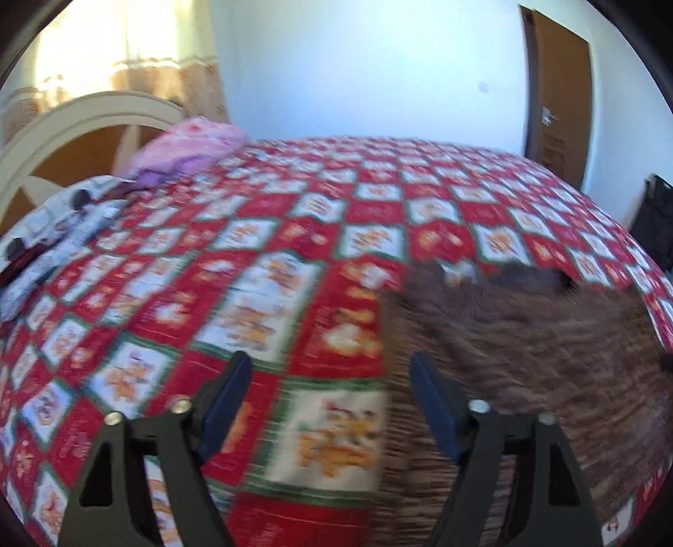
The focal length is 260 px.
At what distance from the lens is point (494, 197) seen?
1.364 ft

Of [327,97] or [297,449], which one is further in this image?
[327,97]

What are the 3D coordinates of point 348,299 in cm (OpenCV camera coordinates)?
(1.9, 1.3, 25.4)

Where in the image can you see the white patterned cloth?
(63,227)

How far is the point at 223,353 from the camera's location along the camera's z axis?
0.20 m

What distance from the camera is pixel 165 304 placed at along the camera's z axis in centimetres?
25.1

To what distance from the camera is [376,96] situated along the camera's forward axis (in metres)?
1.60

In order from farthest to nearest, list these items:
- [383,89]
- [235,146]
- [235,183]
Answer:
1. [383,89]
2. [235,146]
3. [235,183]

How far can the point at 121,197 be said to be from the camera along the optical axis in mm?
624

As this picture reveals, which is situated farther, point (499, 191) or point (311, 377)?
point (499, 191)

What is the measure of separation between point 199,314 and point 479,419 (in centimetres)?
25.1

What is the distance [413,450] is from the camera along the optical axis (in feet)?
0.40

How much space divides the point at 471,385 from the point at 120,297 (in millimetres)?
409

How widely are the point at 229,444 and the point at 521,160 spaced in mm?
1253

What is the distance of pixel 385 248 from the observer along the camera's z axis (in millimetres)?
319

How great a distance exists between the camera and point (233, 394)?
0.260 ft

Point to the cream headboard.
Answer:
[84,114]

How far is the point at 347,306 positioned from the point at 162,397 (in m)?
0.19

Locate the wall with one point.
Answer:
[379, 63]

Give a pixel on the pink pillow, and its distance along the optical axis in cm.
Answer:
(189, 143), 82.6 cm

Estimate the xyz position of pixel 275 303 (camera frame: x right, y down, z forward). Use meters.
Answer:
(-0.053, 0.016, 0.253)
